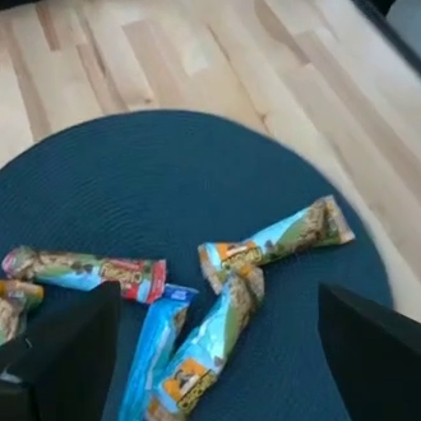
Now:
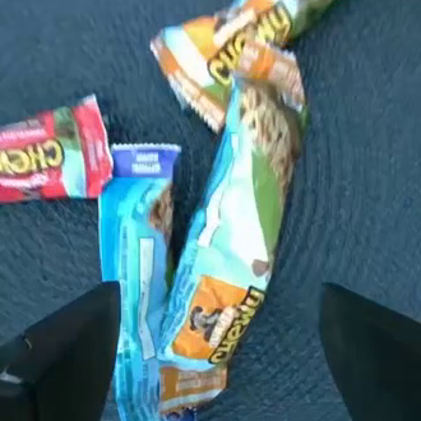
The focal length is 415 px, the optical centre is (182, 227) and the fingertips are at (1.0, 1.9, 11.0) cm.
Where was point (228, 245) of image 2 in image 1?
[206, 346]
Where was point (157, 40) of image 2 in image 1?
[202, 245]
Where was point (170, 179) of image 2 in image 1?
[188, 305]
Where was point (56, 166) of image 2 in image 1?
[137, 283]
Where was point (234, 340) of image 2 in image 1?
[194, 397]
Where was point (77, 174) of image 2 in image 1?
[145, 290]
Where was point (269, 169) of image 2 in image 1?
[235, 314]
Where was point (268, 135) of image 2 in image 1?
[238, 299]
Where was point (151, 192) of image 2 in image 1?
[177, 307]
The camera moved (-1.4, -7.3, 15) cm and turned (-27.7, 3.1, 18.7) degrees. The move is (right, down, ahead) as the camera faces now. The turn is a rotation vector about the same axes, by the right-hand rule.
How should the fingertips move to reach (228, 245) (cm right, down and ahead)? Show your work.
Same point in image 1: (206, 346)
Lens distortion: small
Corrected for the turn = (206, 346) rotated by (27.7, -3.1, -18.7) degrees = (187, 134)
Parallax in y = 134 - 245 = -111 px
Pixels from centre = 134 - 227 = -93 px
Depth = (focal length * move down - pixels from centre * move ahead) / parallax = (415 * (-7.3) - (-93) * 15) / (-111) = (-3029.5 - (-1395)) / (-111) = -1634.5 / (-111) = 14.7 cm
Right of the camera = (x - centre x) * depth / focal length = (228 - 182) * 14.7 / 415 = 1.6 cm
Down from the camera = (y - centre y) * depth / focal length = (245 - 227) * 14.7 / 415 = 0.6 cm
From the fingertips = (right, down, depth) - fingertips = (1.6, 0.6, 14.7) - (1.0, 1.9, 11.0) = (0.6, -1.3, 3.7) cm
Between the fingers? no
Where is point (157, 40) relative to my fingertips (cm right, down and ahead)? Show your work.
Same point in image 1: (202, 245)
Lens distortion: small
Corrected for the turn = (202, 245) rotated by (27.7, -3.1, -18.7) degrees = (150, 31)
Parallax in y = 31 - 40 = -9 px, too small to triangulate
Depth ≈ 15.1 cm
Right of the camera = (x - centre x) * depth / focal length = (157 - 182) * 15.1 / 415 = -0.9 cm
Down from the camera = (y - centre y) * depth / focal length = (40 - 227) * 15.1 / 415 = -6.8 cm
From the fingertips = (right, down, depth) - fingertips = (-0.9, -6.8, 15.1) - (1.0, 1.9, 11.0) = (-1.9, -8.7, 4.1) cm
Between the fingers? no
